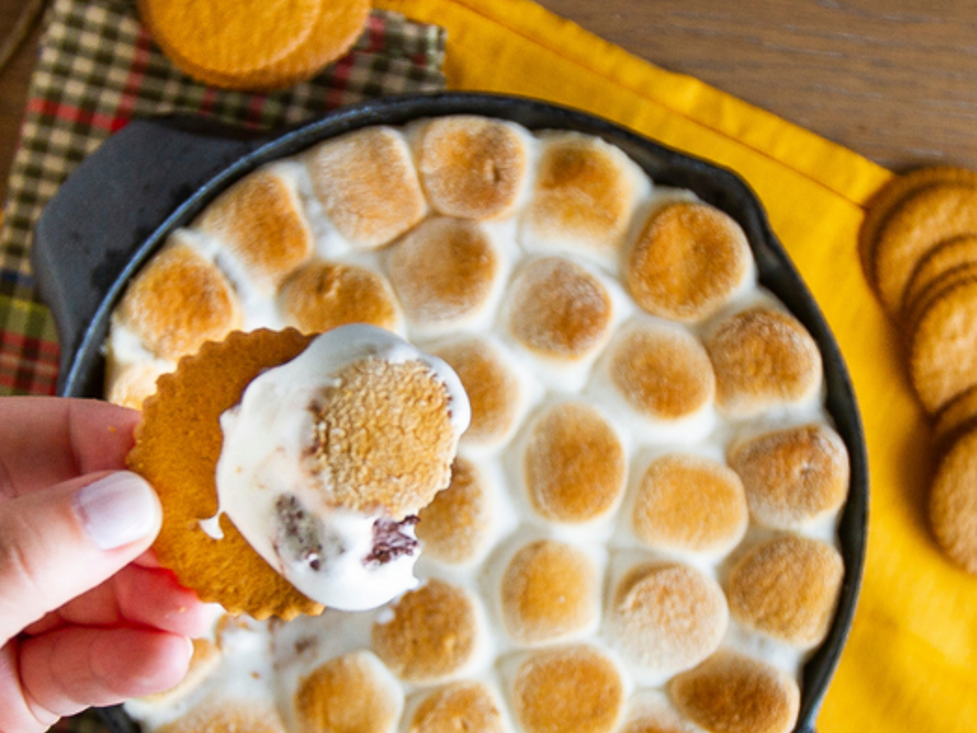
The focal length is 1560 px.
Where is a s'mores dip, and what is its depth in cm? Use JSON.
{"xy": [537, 525], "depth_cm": 42.1}
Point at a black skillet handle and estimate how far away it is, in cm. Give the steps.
Position in the image: (122, 209)
Opposite edges: (43, 297), (204, 118)
Apparent span = √((204 − 43)² + (297 − 118)²) = 241 px
True span ≈ 6.5 cm
Distance from the camera = focal length × true span ÷ apparent span = 1560 × 6.5 ÷ 241 = 42.1 cm
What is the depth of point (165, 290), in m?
0.418
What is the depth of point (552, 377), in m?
0.426
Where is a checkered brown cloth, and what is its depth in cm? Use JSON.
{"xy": [77, 124], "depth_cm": 45.4}
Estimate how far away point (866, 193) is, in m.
0.463
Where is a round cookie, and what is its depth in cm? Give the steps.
Position in the image: (194, 465)
Opposite edges: (202, 349), (228, 610)
Apparent span = √((228 − 202)² + (610 − 349)²) = 262 px
True span ≈ 5.7 cm
Distance from the camera = focal length × true span ÷ apparent span = 1560 × 5.7 ÷ 262 = 33.9 cm
